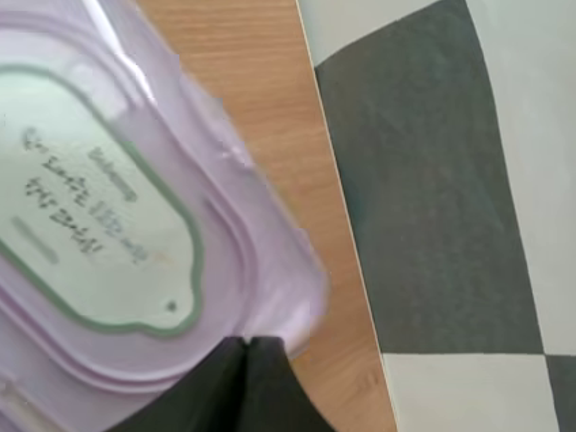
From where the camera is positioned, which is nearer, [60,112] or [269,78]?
[60,112]

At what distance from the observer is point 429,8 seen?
0.22 meters

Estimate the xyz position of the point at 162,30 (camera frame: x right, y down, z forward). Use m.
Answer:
(-0.054, -0.080, 0.227)

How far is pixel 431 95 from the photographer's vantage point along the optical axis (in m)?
0.23

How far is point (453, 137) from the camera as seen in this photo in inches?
8.96

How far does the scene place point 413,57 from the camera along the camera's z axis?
23.4cm

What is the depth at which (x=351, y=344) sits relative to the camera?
0.860 feet

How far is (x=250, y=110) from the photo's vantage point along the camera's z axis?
24.8 centimetres

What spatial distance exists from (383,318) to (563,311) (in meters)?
0.09

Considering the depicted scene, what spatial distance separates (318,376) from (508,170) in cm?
12.7

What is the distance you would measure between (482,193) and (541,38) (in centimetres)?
6.5

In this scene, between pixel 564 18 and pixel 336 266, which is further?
pixel 336 266

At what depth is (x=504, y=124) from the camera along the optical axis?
20.9 centimetres

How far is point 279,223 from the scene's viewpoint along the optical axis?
24.7 cm

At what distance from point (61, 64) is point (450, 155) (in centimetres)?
16.0

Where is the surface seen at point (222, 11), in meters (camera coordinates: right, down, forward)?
(-0.031, -0.096, 0.247)
